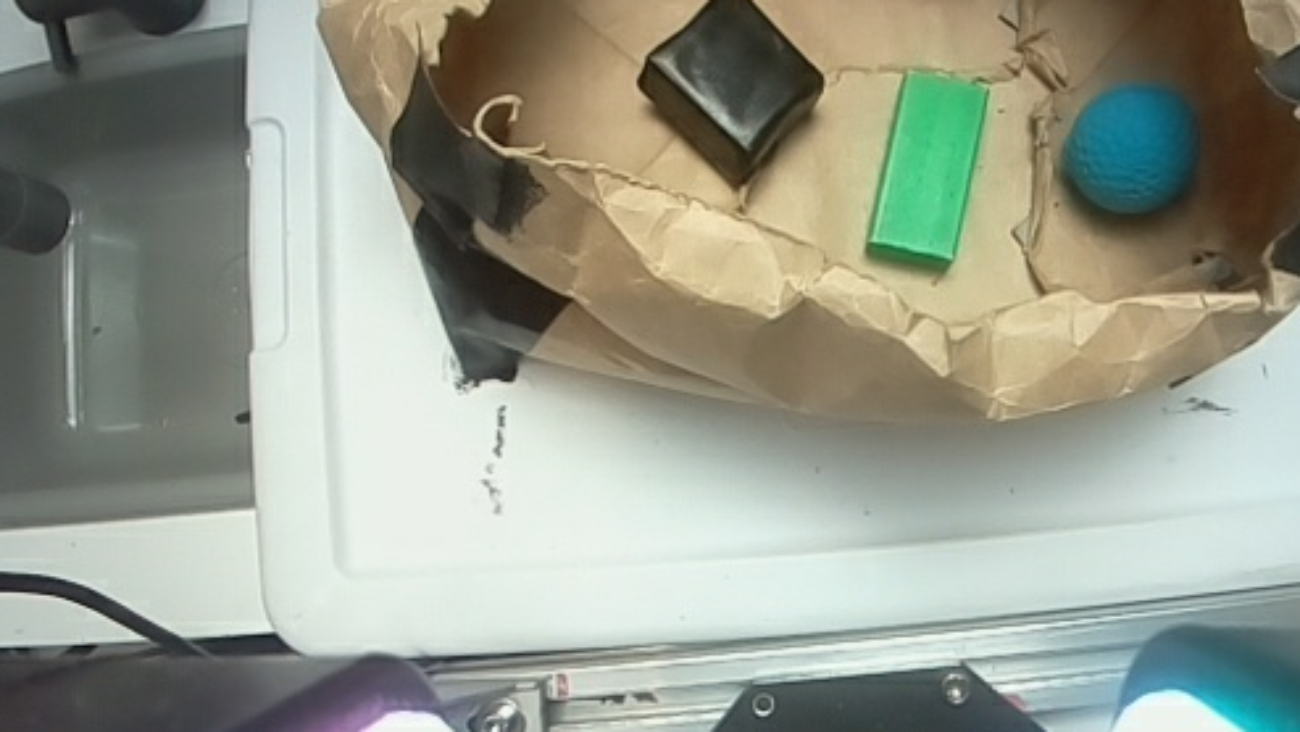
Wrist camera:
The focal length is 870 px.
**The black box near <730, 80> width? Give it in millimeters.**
47 mm

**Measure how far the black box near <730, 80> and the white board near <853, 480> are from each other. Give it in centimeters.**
13.9 cm

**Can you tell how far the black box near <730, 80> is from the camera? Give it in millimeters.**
285 mm

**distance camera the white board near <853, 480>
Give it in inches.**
11.6 in

